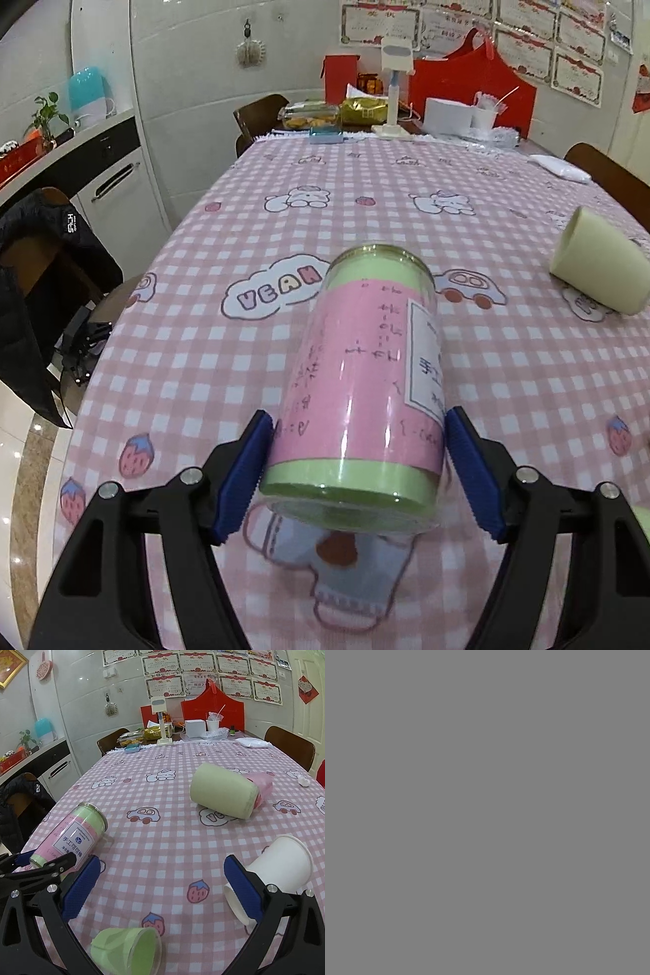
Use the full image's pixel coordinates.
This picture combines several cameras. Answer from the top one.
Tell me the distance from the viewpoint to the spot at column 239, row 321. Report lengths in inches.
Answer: 8.7 in
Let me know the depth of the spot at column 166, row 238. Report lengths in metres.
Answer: 1.291 m
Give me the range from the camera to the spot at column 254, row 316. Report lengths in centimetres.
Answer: 22.4 cm
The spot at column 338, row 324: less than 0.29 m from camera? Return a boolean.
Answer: True
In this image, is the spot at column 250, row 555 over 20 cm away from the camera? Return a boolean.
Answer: False
